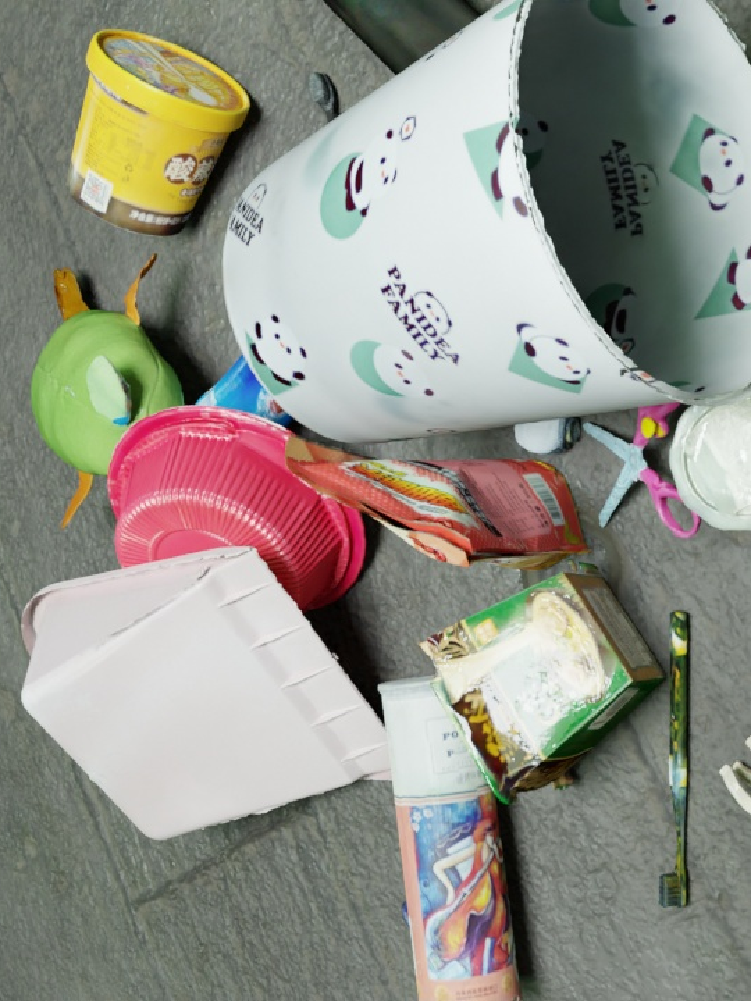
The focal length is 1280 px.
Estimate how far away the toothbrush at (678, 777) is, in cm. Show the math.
Edge pixels: (675, 611), (675, 907)
Actual size across the line of sight ≈ 18.3 cm
Size in the image = 907 − 611 = 296 px
Depth = focal length × actual size / size in the image = 1280 × 18.3 / 296 = 79.1 cm
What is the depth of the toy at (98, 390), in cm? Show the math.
Edge pixels: (155, 255), (62, 527)
Actual size across the line of sight ≈ 22.1 cm
Size in the image = √((155 − 62)² + (527 − 255)²) = 287 px
Depth = focal length × actual size / size in the image = 1280 × 22.1 / 287 = 98.6 cm
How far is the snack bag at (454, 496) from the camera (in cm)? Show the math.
Edge pixels: (294, 475), (574, 500)
Actual size across the line of sight ≈ 16.6 cm
Size in the image = √((574 − 294)² + (500 − 475)²) = 281 px
Depth = focal length × actual size / size in the image = 1280 × 16.6 / 281 = 75.6 cm
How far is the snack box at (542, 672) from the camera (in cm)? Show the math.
Edge pixels: (460, 731), (644, 639)
Actual size across the line of sight ≈ 12.7 cm
Size in the image = √((644 − 460)² + (731 − 639)²) = 206 px
Depth = focal length × actual size / size in the image = 1280 × 12.7 / 206 = 78.9 cm
